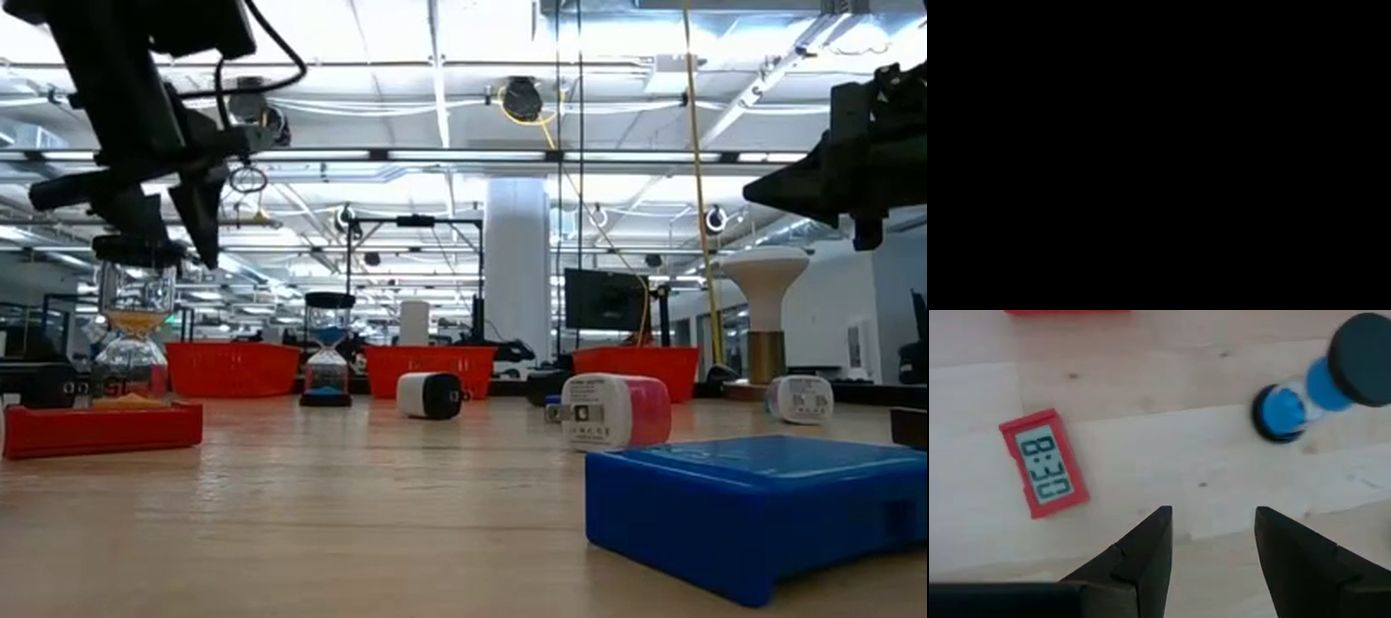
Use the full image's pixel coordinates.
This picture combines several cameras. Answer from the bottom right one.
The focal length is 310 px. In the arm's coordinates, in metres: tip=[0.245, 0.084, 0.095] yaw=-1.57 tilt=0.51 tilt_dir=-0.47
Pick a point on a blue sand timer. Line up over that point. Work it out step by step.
Blue sand timer: pixel (1325, 384)
Going straight down, the gripper lands at: (1161, 506)
Gap right in the image ~ 0.070 m
Gap up in the image ~ 0.063 m
Image right, in the arm's axes = (cos(yaw), sin(yaw)) = (cos(-1.57), sin(-1.57)) = (0.001, -1.000)
Image up, in the arm's axes = (-sin(yaw), cos(yaw)) = (1.000, 0.001)
Move = gap right * image right + gap up * image up = 0.070 * (0.001, -1.000) + 0.063 * (1.000, 0.001) = (0.063, -0.070) m
New position = tip + move = (0.245, 0.084) + (0.063, -0.070) = (0.308, 0.014) m
Distance to move = sqrt(0.063**2 + (-0.070)**2) = 0.094 m
Lined up before the move (within 0.02 m)? 0.094 >= 0.02, so no
